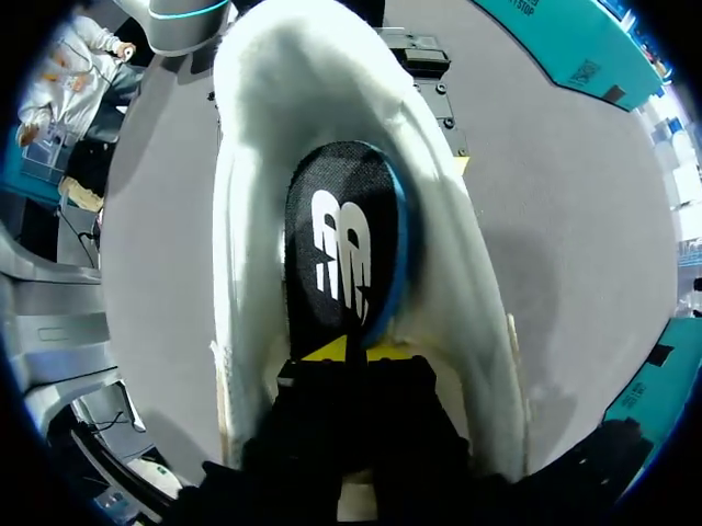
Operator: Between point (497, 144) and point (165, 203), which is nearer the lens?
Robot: It looks like point (497, 144) is nearer.
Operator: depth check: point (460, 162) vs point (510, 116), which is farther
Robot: Point (510, 116) sits farther back.
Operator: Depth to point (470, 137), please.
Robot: Point (470, 137) sits about 14.0 centimeters away.
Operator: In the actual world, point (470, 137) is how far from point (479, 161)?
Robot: They're about 2.1 centimeters apart.
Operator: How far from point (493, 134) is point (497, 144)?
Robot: Roughly 0.9 centimeters in a straight line.
